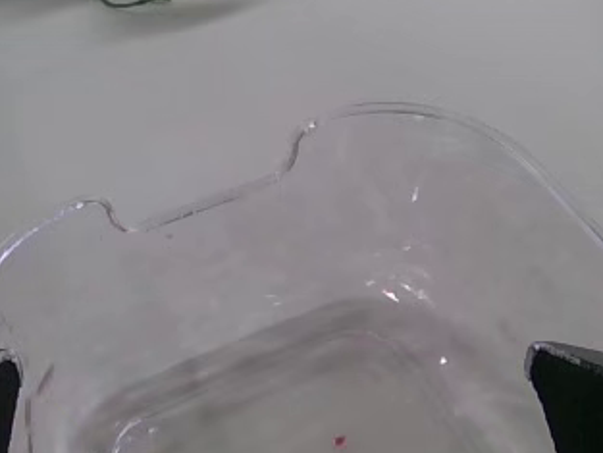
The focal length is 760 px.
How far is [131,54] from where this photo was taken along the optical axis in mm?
333

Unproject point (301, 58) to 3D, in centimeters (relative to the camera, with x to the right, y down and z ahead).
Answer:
(-0.1, -7.1, 33.6)

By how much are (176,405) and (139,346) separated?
0.084 feet

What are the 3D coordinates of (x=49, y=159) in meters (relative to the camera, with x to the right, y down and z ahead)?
(-0.099, -0.027, 0.293)

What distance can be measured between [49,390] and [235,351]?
6.1 centimetres

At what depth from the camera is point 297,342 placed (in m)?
0.246

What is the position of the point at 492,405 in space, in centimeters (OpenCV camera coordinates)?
(5.7, 5.5, 23.3)

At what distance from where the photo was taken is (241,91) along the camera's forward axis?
1.054 feet

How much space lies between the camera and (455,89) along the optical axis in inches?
12.79

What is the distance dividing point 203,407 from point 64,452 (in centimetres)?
4.5

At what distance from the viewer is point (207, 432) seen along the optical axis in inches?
8.84

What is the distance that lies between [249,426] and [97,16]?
0.702ft

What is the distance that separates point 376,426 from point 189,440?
57mm

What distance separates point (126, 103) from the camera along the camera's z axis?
1.032 feet

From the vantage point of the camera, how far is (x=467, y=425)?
9.05 inches

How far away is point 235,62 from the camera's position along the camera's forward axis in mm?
333

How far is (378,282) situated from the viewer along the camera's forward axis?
0.260 metres
